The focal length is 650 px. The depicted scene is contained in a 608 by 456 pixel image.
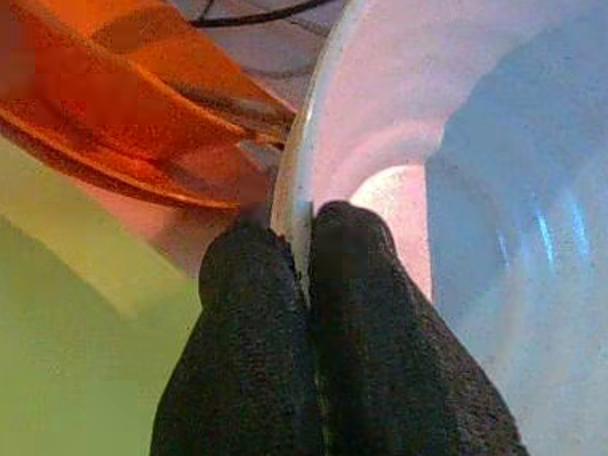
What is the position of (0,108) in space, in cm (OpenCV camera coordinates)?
(-13.9, -5.5, 28.1)

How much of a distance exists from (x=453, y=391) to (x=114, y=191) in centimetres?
27.9

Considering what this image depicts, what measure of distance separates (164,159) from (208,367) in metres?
0.322

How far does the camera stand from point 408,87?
0.494 ft

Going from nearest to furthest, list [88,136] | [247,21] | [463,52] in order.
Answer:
1. [463,52]
2. [88,136]
3. [247,21]

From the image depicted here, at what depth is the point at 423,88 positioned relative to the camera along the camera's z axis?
6.07 inches

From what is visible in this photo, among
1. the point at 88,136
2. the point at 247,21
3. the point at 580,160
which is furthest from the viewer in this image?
the point at 247,21

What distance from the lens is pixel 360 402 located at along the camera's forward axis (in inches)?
2.57

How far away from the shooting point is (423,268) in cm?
16.8

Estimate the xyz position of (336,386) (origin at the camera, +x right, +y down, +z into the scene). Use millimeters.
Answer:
(3, 17, 69)

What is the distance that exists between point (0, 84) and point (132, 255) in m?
0.122

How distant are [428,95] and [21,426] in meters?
0.138

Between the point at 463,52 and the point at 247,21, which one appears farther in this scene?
the point at 247,21

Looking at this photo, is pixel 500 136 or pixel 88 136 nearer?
pixel 500 136

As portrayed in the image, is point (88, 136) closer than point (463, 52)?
No

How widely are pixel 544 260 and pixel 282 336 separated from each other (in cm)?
13.3

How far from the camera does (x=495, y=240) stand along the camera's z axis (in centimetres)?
17.9

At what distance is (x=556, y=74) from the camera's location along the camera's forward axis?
165 millimetres

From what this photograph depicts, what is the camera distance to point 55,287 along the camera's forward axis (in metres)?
0.227

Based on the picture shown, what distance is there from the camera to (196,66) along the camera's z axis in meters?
0.429

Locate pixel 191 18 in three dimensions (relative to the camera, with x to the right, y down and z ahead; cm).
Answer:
(-9.4, -17.2, 51.8)

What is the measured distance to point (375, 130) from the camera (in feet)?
0.497

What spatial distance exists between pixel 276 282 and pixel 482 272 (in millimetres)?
114
